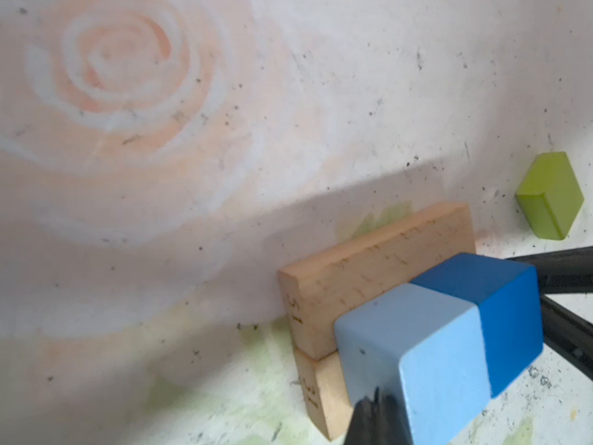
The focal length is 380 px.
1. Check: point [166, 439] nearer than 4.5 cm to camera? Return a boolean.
false
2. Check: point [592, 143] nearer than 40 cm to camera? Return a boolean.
true
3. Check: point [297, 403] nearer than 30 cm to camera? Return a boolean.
true
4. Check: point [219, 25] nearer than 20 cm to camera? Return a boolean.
true
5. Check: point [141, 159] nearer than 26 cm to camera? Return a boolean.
true
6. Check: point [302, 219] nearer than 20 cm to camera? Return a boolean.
true
